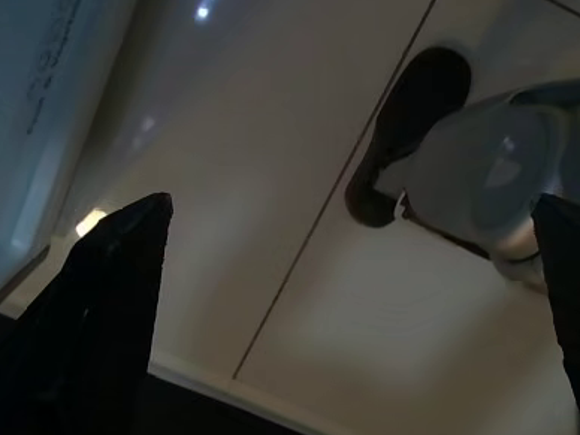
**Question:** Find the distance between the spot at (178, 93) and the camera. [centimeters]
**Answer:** 56.7

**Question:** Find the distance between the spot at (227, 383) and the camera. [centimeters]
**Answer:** 69.4

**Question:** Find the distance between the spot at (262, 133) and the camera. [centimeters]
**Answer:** 58.1

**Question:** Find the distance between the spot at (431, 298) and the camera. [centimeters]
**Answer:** 63.8

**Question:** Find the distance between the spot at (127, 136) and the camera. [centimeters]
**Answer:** 59.0

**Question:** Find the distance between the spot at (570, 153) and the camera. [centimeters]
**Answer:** 23.7

